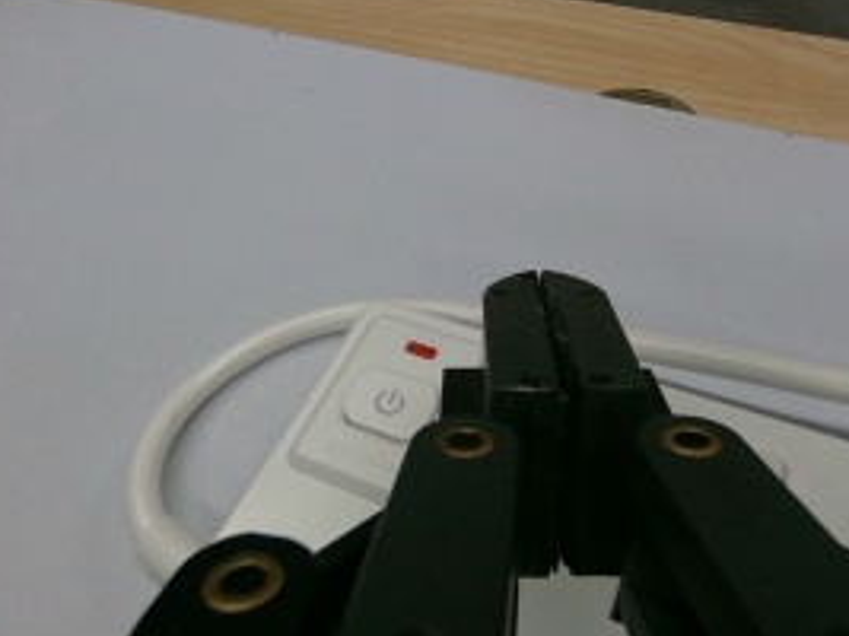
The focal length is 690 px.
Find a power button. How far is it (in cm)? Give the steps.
Pixel: (389, 399)
Endpoints: (380, 435), (399, 377)
Size in pixels = sqrt((399 - 380)^2 + (435 - 377)^2) = 61 px
Actual size: about 1.2 cm
Distance = focal length * actual size / size in pixels = 690 * 1.2 / 61 = 13.6 cm
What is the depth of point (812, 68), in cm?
27.8
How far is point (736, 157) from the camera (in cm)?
21.5
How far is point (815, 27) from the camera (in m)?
1.397
